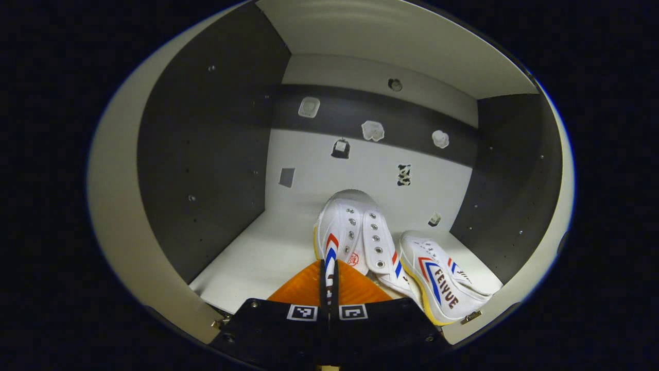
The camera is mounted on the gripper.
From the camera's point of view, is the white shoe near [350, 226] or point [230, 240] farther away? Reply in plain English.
That's point [230, 240].
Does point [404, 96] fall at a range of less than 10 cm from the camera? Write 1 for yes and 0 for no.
0
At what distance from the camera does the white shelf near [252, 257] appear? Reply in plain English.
About 20.9 cm.
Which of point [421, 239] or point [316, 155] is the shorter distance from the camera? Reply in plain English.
point [421, 239]
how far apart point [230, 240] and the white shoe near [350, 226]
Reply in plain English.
My estimate is 19.9 cm.
